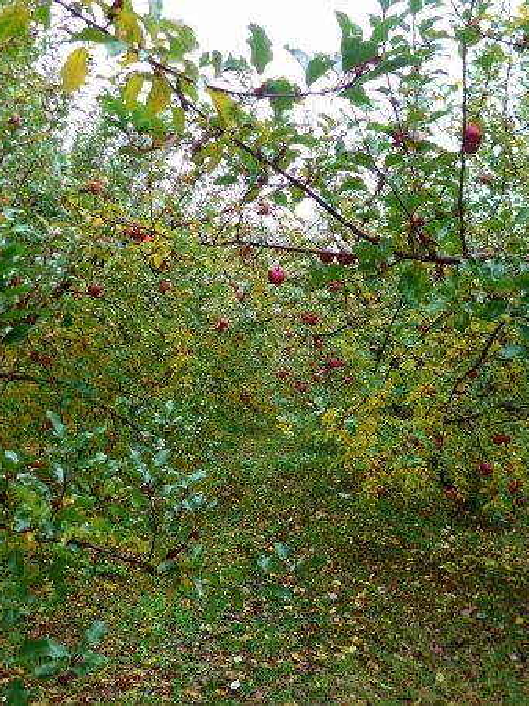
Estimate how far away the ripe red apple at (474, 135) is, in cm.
303.5
